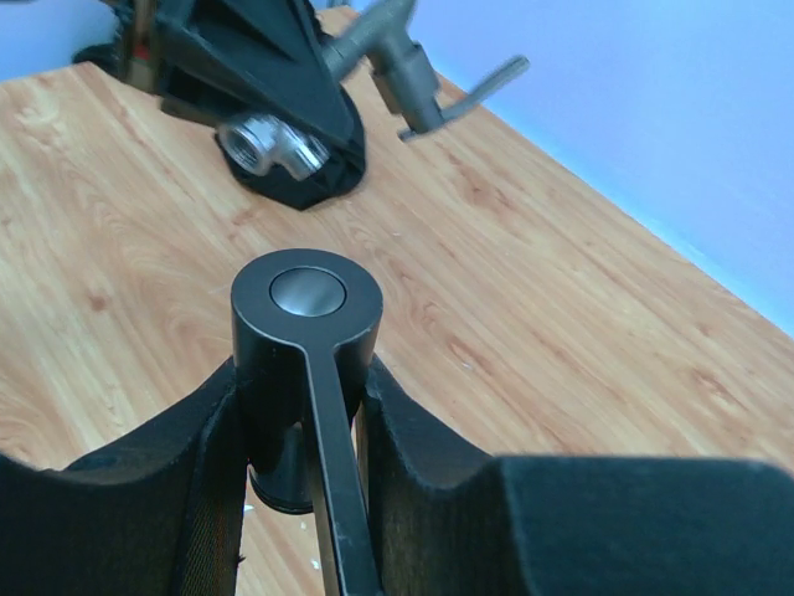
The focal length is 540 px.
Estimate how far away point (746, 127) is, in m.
0.552
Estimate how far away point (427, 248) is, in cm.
56.8
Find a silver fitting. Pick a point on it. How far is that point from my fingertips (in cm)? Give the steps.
Where the fingertips would meet: at (307, 365), depth ~ 14.9 cm
Silver fitting: at (262, 142), depth ~ 21.8 cm
Ahead = object depth - fingertip depth = 21.8 - 14.9 = 6.9 cm
Right of the fingertips ~ -2.1 cm
Down from the fingertips ~ -8.2 cm
Distance = sqrt(ahead**2 + right**2 + down**2) = sqrt(6.9**2 + (-2.1)**2 + (-8.2)**2) = 10.9 cm
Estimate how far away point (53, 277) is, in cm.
46.8
